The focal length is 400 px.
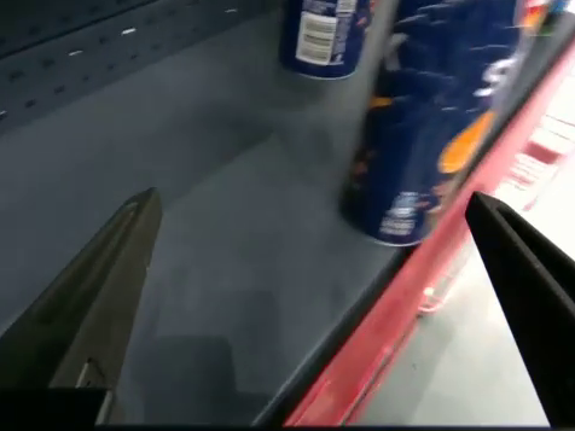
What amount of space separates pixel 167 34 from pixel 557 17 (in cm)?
44.2

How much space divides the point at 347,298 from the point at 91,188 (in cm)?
19.6

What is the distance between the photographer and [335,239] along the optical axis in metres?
0.261

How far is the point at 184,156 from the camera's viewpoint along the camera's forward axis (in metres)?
0.310

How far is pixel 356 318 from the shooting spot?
0.228 metres

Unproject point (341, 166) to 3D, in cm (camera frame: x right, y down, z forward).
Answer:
(4.2, -3.8, 30.9)

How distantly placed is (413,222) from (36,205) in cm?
25.2

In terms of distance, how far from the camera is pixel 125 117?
338 millimetres

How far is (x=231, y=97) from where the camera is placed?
0.363 meters

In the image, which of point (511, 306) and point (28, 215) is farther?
point (28, 215)

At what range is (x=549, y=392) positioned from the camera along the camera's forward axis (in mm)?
87

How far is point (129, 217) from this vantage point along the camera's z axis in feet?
0.346

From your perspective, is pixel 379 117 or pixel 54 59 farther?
pixel 54 59

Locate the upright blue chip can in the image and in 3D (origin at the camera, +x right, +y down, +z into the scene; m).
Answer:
(420, 130), at (0.066, -0.042, 0.196)

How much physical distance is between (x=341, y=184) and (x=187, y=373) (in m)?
0.168

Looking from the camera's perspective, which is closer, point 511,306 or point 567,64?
point 511,306

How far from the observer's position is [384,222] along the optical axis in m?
0.246

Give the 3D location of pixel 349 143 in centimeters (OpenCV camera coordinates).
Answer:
(5.2, -5.9, 32.7)
